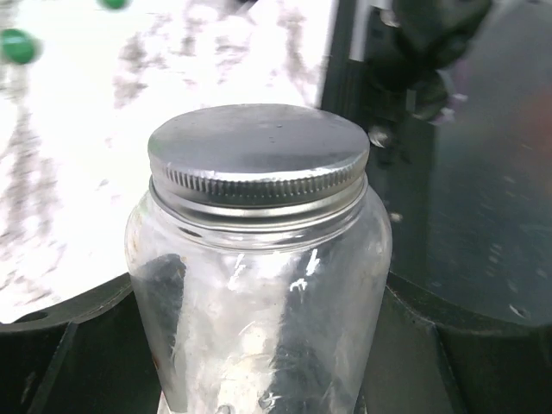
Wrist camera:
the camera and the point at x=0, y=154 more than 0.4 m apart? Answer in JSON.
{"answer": false}
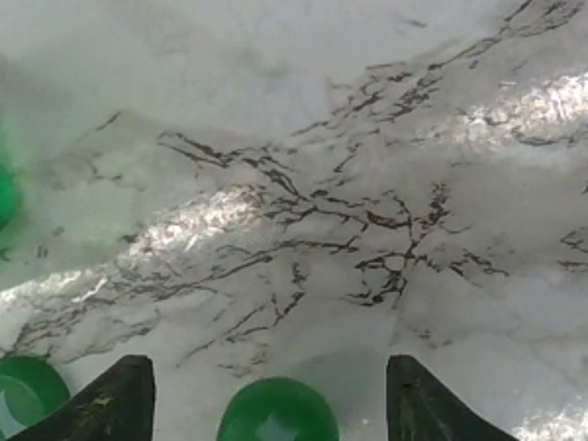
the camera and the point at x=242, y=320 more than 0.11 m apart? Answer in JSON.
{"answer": true}
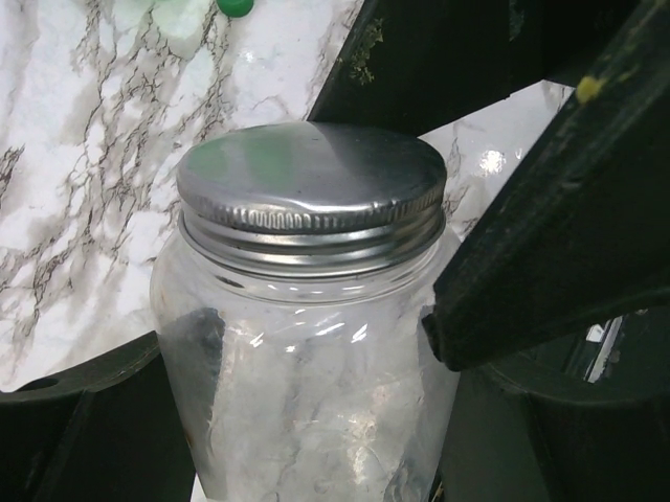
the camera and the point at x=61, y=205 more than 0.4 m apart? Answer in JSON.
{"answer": false}
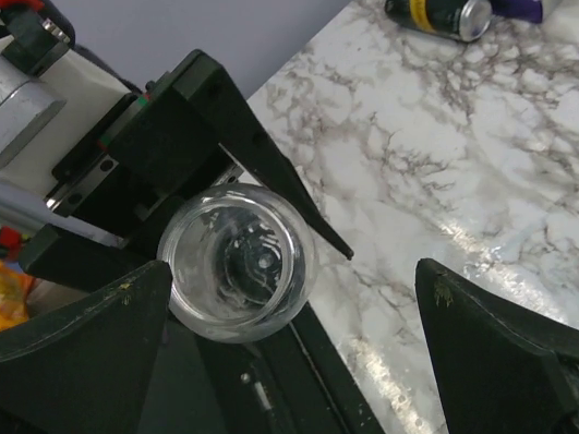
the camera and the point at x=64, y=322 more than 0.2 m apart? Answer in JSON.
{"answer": false}
